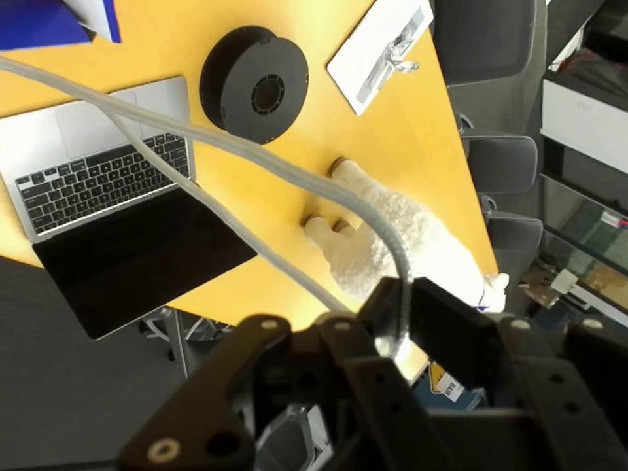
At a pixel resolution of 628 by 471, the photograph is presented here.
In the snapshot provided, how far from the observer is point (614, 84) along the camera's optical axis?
14.275ft

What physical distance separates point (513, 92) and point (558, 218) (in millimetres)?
3197

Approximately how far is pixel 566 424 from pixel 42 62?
741 mm

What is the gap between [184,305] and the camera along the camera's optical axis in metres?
1.11

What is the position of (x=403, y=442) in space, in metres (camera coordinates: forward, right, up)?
(0.078, 0.014, -0.034)

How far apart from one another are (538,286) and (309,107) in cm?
777.8

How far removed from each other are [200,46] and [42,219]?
37.3 centimetres

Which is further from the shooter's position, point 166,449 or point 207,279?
point 207,279

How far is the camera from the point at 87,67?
27.02 inches

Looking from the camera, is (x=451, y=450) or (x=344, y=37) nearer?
(x=451, y=450)

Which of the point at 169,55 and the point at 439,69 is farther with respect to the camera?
the point at 439,69

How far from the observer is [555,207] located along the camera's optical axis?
6576 mm

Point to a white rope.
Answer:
[263,157]

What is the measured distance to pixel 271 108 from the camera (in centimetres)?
88.2

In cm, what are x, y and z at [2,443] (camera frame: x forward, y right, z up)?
(223.5, -144.3, -96.8)

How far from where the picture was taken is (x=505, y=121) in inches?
177.83

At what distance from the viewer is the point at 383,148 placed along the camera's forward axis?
1.35 metres

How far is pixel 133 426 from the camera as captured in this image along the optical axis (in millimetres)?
2866
